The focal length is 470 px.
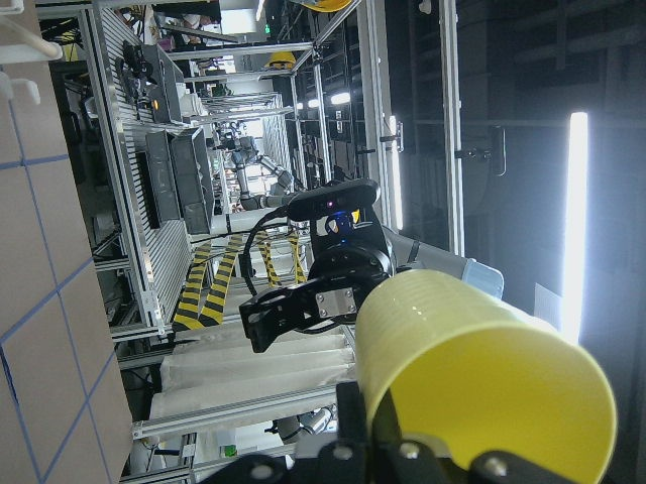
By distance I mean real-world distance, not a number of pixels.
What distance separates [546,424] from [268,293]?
246mm

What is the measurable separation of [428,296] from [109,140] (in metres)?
1.637

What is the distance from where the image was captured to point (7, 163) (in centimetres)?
76.2

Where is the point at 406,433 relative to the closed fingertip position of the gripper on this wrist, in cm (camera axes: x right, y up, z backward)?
(2.0, -2.0, -3.0)

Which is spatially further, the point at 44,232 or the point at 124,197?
the point at 124,197

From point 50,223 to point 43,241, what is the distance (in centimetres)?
5.6

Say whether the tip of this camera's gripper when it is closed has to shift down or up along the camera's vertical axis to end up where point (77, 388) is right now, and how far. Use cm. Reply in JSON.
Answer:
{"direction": "down", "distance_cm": 22.6}

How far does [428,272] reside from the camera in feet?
0.661

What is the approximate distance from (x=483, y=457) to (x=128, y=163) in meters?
1.728

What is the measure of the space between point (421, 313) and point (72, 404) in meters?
0.930

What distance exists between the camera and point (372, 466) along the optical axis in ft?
0.402

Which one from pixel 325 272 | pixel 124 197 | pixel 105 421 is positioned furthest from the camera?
pixel 124 197

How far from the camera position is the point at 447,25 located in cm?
111.6

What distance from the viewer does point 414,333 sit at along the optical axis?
13.7 cm

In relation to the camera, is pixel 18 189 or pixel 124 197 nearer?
pixel 18 189

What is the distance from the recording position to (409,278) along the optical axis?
0.192 metres

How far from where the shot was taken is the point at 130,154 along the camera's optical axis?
1697 mm

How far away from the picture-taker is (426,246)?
53.1cm

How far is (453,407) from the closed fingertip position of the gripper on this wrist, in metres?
0.053

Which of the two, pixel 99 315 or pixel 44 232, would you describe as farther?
pixel 99 315

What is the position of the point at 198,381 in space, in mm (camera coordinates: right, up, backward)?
(-703, -761, -2582)

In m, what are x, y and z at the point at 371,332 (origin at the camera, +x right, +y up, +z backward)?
(0.016, -0.031, -0.166)

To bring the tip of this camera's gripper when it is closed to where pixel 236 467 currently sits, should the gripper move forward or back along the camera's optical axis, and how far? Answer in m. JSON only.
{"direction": "back", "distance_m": 0.054}

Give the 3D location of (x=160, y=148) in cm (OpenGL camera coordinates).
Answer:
(-63.6, 36.8, -180.6)

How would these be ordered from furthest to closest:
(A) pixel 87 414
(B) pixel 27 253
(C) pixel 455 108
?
(C) pixel 455 108, (A) pixel 87 414, (B) pixel 27 253

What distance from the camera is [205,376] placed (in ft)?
8.525

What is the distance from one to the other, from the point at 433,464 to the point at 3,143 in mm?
877
